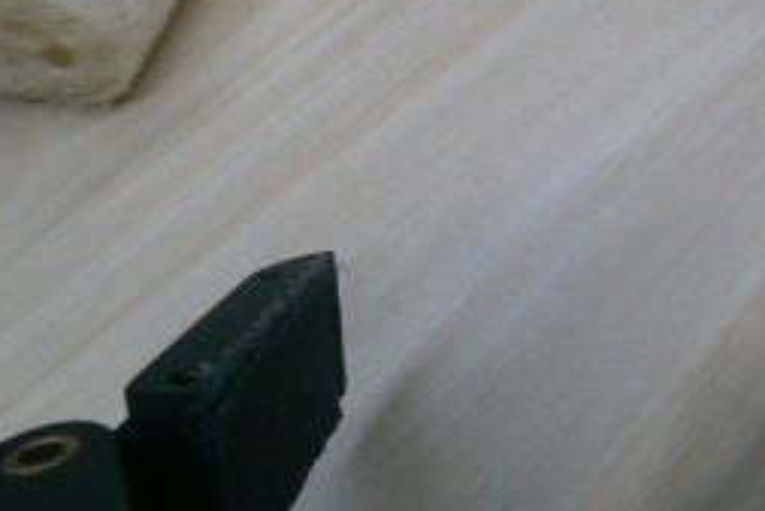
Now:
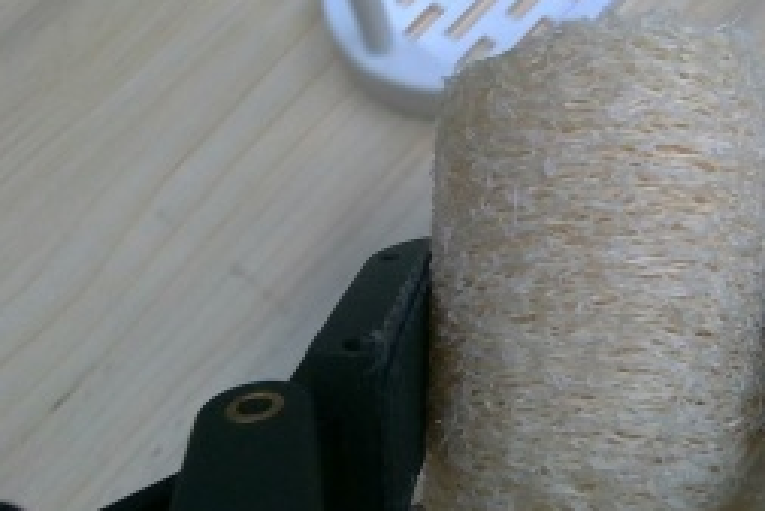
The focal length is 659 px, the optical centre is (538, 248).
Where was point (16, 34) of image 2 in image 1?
out of view
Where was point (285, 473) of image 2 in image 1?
on the gripper
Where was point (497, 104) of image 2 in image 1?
moved
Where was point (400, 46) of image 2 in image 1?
out of view
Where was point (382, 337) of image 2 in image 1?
on the gripper
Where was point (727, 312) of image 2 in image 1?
moved
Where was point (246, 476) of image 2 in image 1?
on the gripper
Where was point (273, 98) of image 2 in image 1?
out of view
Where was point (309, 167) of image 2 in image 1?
out of view
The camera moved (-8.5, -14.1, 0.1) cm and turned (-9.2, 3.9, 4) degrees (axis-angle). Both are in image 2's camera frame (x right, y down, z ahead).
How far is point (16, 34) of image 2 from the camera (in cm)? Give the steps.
Same point in image 1: out of view, so can't triangulate
Estimated depth ≈ 18.1 cm
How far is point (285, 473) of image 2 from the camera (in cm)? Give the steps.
Same point in image 1: it moves with the camera, so can't triangulate
Estimated depth ≈ 5.6 cm
